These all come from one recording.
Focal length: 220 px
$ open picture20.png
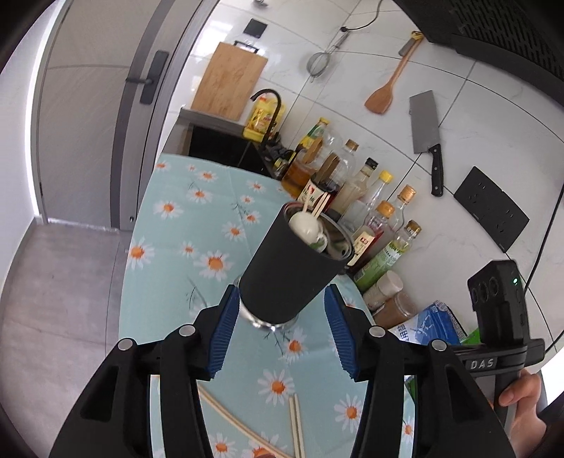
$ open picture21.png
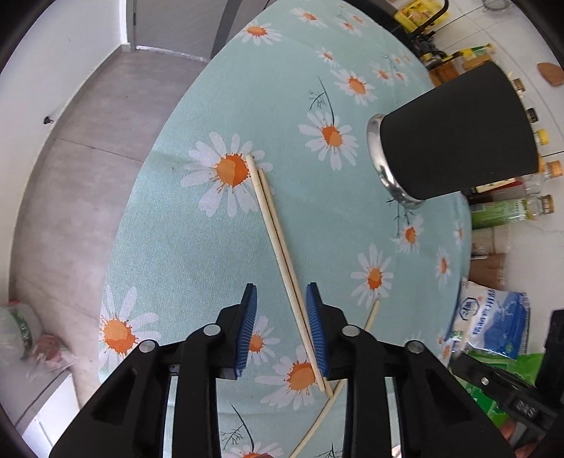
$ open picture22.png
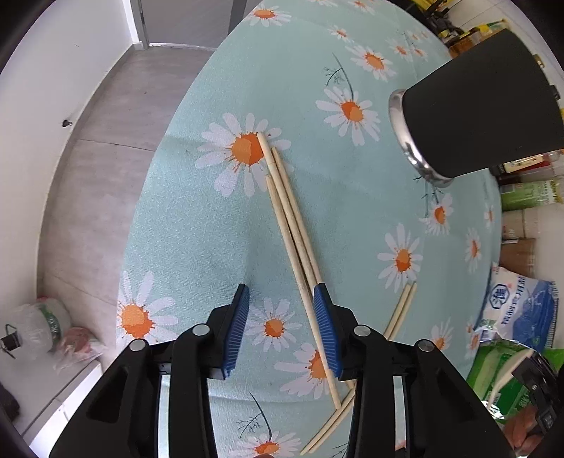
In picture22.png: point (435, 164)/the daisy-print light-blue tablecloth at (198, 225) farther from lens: point (435, 164)
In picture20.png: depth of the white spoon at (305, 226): 283 millimetres
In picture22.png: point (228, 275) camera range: 125 millimetres
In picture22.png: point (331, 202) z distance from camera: 145 millimetres
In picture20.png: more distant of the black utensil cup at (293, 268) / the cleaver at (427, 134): the cleaver
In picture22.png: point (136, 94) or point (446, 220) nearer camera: point (446, 220)
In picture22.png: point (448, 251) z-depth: 183 millimetres
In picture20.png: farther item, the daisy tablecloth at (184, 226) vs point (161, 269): the daisy tablecloth at (184, 226)
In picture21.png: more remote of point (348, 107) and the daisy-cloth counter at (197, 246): point (348, 107)
